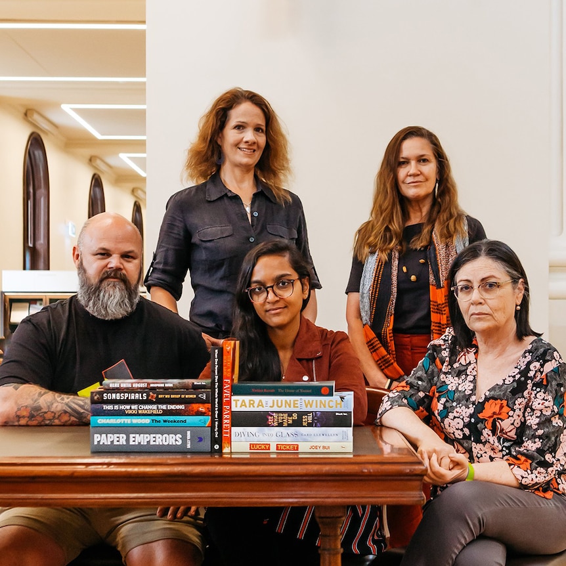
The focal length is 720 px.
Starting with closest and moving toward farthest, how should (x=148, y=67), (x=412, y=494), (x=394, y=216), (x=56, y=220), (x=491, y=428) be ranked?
(x=412, y=494), (x=491, y=428), (x=394, y=216), (x=148, y=67), (x=56, y=220)

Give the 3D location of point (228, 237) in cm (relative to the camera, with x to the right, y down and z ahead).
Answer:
(-20, -16, 260)

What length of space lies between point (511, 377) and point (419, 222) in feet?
3.01

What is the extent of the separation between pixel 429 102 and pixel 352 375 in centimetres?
210

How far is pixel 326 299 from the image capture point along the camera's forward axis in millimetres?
3588

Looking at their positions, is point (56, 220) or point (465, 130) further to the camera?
point (56, 220)

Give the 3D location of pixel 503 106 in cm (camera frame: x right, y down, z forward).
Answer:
(109, -87, 357)

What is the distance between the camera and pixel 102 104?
8188 mm

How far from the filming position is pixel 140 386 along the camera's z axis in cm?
152

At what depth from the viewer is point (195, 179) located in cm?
278

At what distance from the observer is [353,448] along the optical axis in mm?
1515

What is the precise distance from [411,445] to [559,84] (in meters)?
2.59

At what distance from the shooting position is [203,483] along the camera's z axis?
137 cm

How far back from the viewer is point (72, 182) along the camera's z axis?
420 inches

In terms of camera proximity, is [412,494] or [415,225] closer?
[412,494]

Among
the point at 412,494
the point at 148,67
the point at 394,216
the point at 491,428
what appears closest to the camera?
the point at 412,494

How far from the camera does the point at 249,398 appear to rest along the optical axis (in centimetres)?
147

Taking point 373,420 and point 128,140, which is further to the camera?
point 128,140

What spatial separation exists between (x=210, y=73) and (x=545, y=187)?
1744mm

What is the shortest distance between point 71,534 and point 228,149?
146cm

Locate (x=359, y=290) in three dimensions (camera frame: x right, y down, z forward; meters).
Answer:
(0.29, 0.03, 2.69)

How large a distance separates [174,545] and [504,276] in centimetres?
107

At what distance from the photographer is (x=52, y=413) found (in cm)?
184
